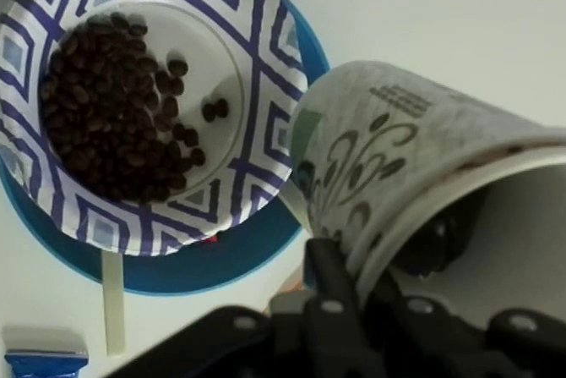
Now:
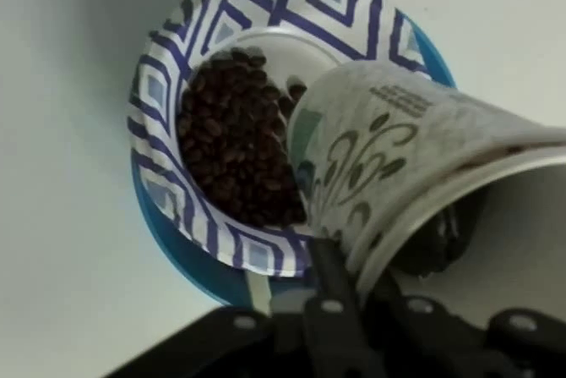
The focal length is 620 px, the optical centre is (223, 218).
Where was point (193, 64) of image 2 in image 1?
[65, 25]
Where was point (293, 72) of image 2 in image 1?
[175, 46]
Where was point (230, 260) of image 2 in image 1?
[73, 234]
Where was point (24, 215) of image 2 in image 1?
out of view
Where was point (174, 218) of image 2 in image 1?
[22, 185]
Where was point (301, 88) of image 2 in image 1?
[181, 64]
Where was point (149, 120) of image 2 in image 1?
[1, 84]
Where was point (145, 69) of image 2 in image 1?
[2, 29]
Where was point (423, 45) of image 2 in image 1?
[306, 37]
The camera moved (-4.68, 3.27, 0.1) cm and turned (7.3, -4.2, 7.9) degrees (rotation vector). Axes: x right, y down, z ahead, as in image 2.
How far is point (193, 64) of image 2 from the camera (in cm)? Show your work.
Same point in image 1: (65, 25)
Lens distortion: small
With the camera's turn undone = (65, 25) rotated by (-7.3, 4.2, -7.9) degrees = (98, 130)
Shift in x = 98 - 193 = -95 px
Pixels from centre = 98 - 223 = -125 px
Depth = (focal length × move right - pixels from centre × move ahead) / shift = (620 × (-4.68) - (-125) × 0.1) / (-95) = (-2901.6 - (-12.5)) / (-95) = -2889.1 / (-95) = 30.4 cm
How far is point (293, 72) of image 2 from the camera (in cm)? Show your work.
Same point in image 1: (175, 46)
Lens distortion: small
With the camera's turn undone = (175, 46) rotated by (-7.3, 4.2, -7.9) degrees = (204, 134)
Shift in x = 204 - 293 = -89 px
Pixels from centre = 204 - 223 = -19 px
Depth = (focal length × move right - pixels from centre × move ahead) / shift = (620 × (-4.68) - (-19) × 0.1) / (-89) = (-2901.6 - (-1.9)) / (-89) = -2899.7 / (-89) = 32.6 cm
